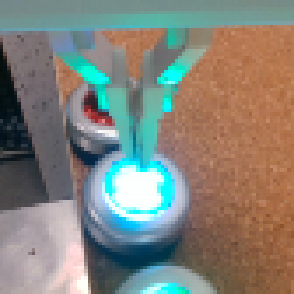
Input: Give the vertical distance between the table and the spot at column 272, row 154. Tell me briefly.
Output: It's 0.0 cm up.
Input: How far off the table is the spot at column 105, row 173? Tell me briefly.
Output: It's 3.9 cm up.
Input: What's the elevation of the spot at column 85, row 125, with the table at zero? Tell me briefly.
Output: It's 3.7 cm up.
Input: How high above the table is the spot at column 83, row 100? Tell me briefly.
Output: Its height is 4.1 cm.
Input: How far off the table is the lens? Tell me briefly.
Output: It's 23.3 cm up.
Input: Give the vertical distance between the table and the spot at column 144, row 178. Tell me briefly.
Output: It's 4.3 cm up.
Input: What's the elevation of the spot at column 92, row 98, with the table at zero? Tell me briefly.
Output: It's 3.9 cm up.
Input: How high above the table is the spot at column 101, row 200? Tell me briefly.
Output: It's 3.8 cm up.
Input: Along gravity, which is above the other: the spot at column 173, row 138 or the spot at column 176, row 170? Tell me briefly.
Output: It's the spot at column 176, row 170.
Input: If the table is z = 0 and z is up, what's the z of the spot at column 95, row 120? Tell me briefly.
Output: Its height is 3.7 cm.
